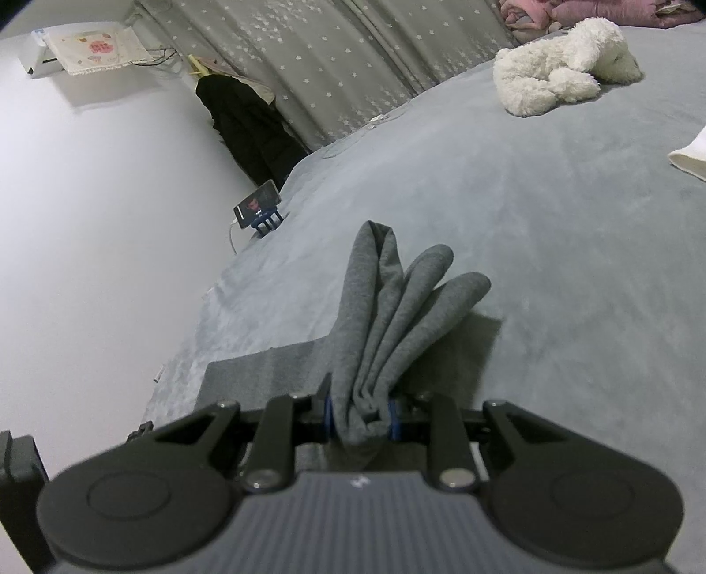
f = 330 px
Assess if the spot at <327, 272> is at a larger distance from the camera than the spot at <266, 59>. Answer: Nope.
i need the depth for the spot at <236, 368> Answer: 0.309 metres.
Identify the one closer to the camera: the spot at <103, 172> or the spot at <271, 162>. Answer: The spot at <103, 172>.
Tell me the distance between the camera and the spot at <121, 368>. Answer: 0.961 metres.
